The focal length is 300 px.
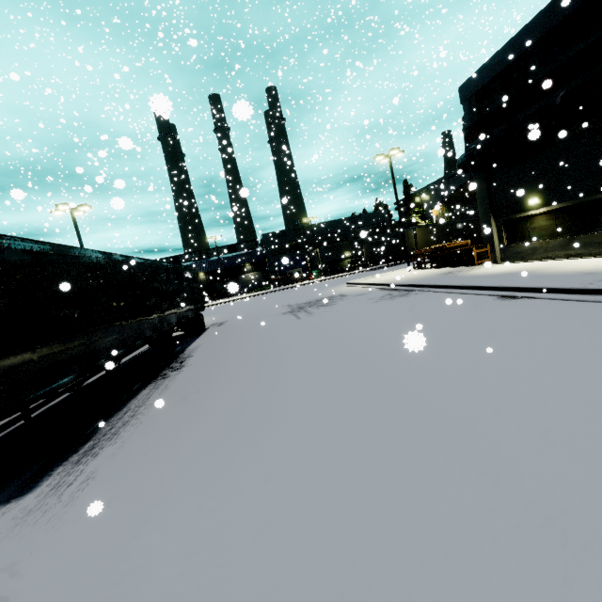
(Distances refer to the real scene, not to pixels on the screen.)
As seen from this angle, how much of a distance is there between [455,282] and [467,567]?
44.8 feet

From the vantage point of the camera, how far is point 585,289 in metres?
8.14

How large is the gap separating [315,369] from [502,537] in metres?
4.98

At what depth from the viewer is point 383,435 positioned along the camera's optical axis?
399 centimetres

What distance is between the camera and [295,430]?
15.1ft

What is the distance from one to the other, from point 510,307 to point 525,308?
1.45 ft

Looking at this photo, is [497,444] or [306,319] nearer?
[497,444]

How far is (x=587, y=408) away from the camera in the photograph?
3.65 meters

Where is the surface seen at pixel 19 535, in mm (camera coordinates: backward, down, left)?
(-3592, 2800, 3362)

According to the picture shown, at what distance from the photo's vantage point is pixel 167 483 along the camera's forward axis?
399cm

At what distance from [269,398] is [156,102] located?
5.31 metres

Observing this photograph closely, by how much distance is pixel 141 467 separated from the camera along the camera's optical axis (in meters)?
4.48

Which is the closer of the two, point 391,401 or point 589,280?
point 391,401

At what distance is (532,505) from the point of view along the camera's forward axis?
2561mm

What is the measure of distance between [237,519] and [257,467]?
0.81 meters

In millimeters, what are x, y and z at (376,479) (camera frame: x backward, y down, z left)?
(-3252, 1926, -818)

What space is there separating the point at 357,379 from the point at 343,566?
3746 mm

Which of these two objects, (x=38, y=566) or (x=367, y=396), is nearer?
(x=38, y=566)

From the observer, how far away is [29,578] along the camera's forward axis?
2.95 meters

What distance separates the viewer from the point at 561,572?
80.5 inches

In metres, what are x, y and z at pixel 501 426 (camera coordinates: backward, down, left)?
(-3.66, 1.53, -2.44)

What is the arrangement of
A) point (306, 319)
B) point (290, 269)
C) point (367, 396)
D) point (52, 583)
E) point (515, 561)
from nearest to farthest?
1. point (515, 561)
2. point (52, 583)
3. point (367, 396)
4. point (306, 319)
5. point (290, 269)

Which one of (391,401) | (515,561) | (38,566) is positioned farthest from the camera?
(391,401)
